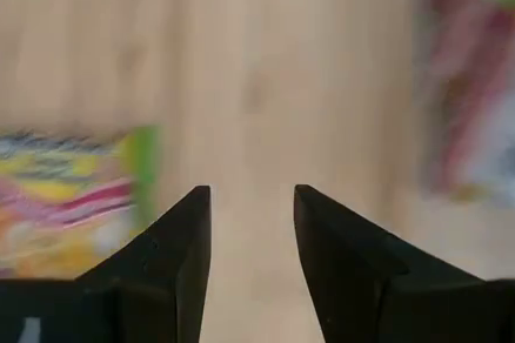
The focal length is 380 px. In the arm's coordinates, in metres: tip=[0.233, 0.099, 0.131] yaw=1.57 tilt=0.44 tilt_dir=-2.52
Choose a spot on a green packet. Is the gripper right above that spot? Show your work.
Green packet: pixel (53, 202)
Where the gripper would land: (295, 162)
Gap right in the image ≈ -0.153 m
Gap up in the image ≈ -0.027 m
Image right, in the arm's axes = (cos(yaw), sin(yaw)) = (cos(1.57), sin(1.57)) = (0.001, 1.000)
Image up, in the arm's axes = (-sin(yaw), cos(yaw)) = (-1.000, 0.001)
Move = gap right · image right + gap up · image up = -0.153 · (0.001, 1.000) + (-0.027) · (-1.000, 0.001) = (0.027, -0.153) m
Goal = tip + move = (0.233, 0.099) + (0.027, -0.153) = (0.260, -0.054) m
Length of the move = √(0.027² + (-0.153)²) = 0.155 m
Lined up (within 0.02 m)? 0.155 ≥ 0.02, so no
